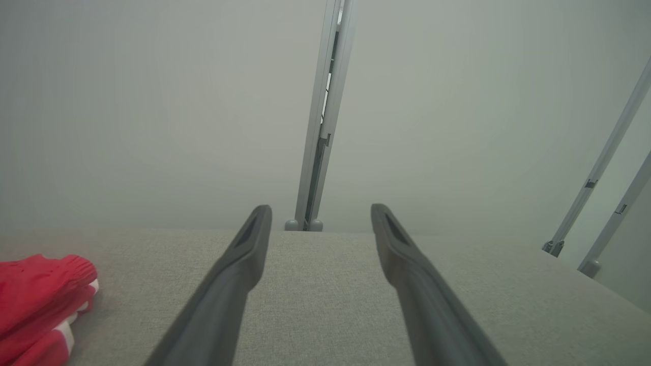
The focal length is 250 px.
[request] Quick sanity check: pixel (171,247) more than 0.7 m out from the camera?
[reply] Nope.
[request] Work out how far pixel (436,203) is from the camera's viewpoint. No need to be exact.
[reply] 0.81 m.
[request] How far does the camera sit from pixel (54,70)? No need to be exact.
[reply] 0.47 m.
